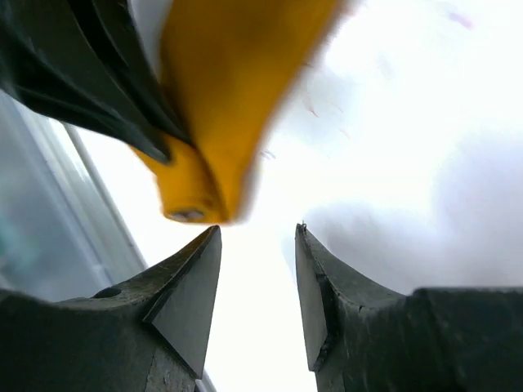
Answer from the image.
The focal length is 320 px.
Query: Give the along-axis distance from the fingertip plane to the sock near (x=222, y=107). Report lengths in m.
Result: 0.071 metres
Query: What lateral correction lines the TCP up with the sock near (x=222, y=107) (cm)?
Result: Left 2.1 centimetres
